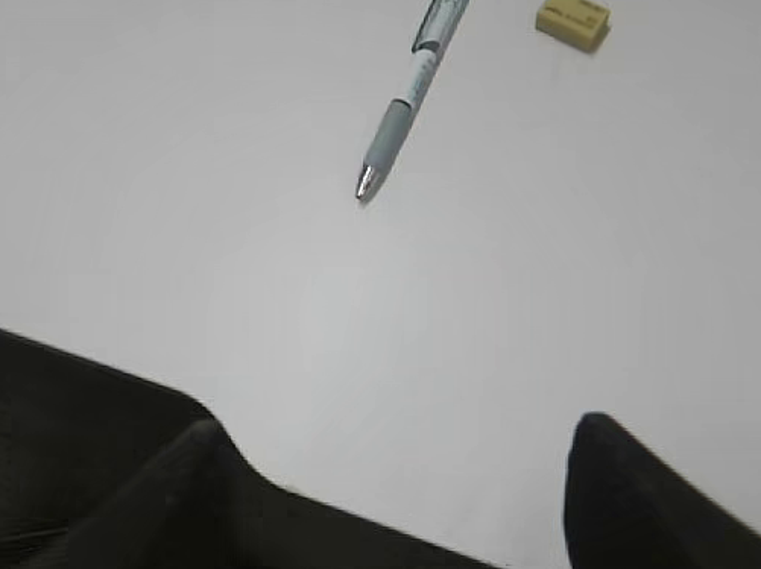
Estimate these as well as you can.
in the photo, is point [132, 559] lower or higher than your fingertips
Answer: lower
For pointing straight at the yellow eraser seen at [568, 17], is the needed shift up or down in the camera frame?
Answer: up
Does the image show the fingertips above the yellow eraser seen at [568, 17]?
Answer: no
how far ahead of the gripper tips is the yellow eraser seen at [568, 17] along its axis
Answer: 0.301 metres
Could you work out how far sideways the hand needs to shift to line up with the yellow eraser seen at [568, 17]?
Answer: right by 0.088 metres
